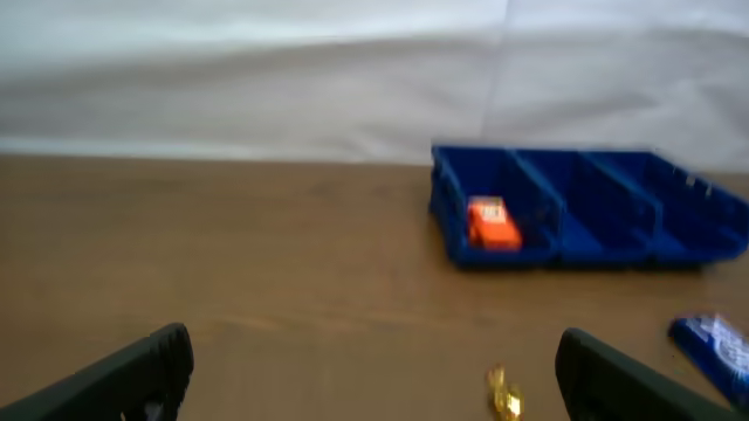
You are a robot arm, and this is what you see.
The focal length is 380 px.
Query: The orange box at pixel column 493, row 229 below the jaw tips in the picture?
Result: No.
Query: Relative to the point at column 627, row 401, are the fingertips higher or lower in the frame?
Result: Higher.
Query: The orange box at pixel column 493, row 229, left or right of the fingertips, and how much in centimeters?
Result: 11.0 cm right.
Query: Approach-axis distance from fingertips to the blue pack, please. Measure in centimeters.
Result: 16.3 cm.
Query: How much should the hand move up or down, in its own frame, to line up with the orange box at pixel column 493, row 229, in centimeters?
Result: 11.2 cm down.
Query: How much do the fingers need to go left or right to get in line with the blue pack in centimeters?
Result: 25.6 cm right.
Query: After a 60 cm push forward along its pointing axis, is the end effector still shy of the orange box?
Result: No.
